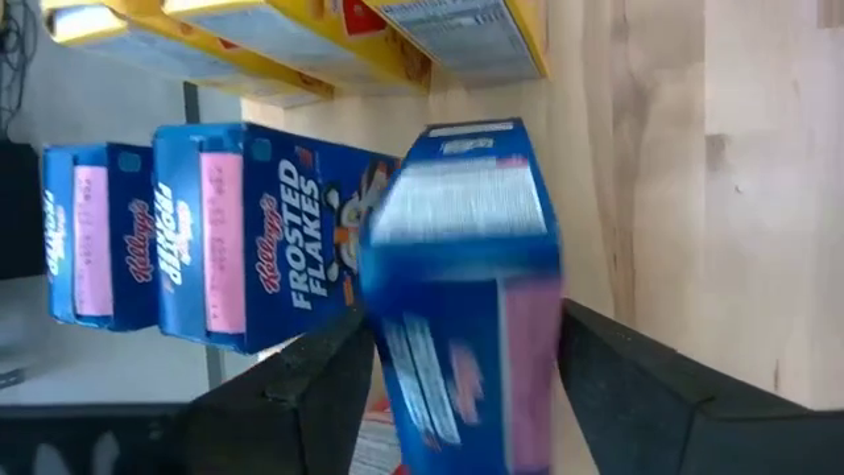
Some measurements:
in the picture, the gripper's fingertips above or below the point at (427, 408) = above
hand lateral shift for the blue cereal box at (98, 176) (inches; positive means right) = -5.0
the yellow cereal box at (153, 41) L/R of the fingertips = left
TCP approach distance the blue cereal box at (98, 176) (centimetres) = 5.3
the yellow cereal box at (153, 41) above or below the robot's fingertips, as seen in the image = above
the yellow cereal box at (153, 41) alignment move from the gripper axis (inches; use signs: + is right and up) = [-4.4, 2.8]
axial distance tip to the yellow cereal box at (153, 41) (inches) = 3.0
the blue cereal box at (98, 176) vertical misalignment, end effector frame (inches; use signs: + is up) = 1.0
